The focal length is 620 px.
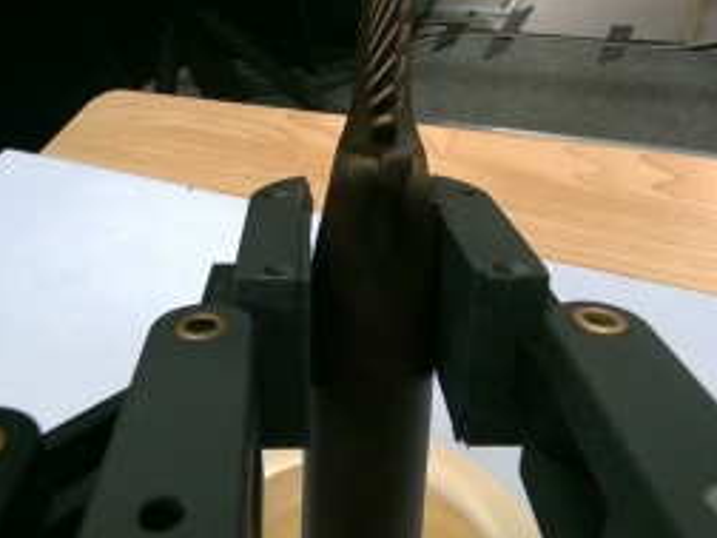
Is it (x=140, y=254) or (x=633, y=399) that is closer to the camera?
(x=633, y=399)

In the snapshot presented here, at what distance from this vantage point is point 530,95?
1396 millimetres

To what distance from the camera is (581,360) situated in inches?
2.73

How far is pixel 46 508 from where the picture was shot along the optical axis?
0.205ft

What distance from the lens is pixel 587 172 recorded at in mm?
350

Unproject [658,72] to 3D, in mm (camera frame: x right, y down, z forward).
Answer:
(642, -422, 1345)

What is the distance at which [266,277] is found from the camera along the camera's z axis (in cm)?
7.8

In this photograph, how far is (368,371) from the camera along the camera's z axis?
9.0 centimetres

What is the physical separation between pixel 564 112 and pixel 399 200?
4.473 feet

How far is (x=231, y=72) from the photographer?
140.1cm

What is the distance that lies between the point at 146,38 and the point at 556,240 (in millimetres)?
1138

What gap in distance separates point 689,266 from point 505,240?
0.834 ft

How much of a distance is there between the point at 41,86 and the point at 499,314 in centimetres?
109.7

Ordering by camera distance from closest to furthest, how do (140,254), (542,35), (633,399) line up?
(633,399) < (140,254) < (542,35)

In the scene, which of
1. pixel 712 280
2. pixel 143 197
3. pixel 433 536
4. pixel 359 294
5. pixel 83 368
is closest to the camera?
pixel 359 294

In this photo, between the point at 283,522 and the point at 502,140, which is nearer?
the point at 283,522

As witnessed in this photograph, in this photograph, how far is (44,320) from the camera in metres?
0.345

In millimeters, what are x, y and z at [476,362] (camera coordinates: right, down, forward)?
(15, 12, 80)

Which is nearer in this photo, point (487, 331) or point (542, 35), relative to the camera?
point (487, 331)

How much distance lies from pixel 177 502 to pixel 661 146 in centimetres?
134.1

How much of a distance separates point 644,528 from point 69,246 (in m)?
0.388

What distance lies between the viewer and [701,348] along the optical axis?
0.254m

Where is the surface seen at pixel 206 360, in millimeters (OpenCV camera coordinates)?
(-17, 10, 69)
